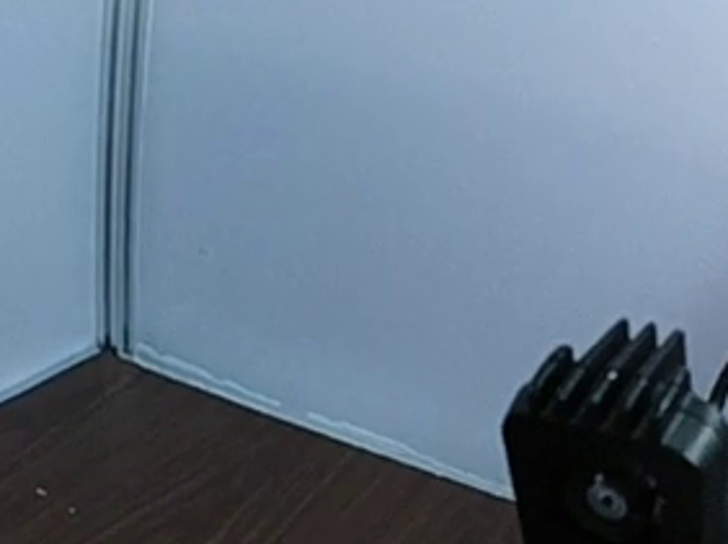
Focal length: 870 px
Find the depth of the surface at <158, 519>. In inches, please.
24.3 inches

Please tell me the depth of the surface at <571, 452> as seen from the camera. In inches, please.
5.0 inches

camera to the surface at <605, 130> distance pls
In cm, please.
64.8 centimetres

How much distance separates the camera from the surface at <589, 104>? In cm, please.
64.9 centimetres

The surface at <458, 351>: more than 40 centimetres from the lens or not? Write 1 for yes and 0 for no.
1

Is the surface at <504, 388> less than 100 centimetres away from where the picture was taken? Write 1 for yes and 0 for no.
1

